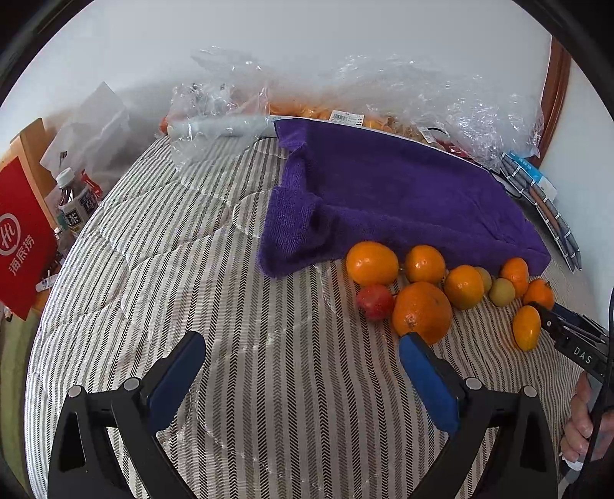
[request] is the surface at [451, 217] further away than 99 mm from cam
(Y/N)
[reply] Y
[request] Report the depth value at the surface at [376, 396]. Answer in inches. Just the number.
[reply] 4.5
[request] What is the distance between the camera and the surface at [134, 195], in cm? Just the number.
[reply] 20.6
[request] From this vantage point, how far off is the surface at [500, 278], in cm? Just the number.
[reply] 16.1
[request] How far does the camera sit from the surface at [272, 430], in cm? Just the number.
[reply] 9.9
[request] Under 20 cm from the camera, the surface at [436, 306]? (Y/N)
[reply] Y
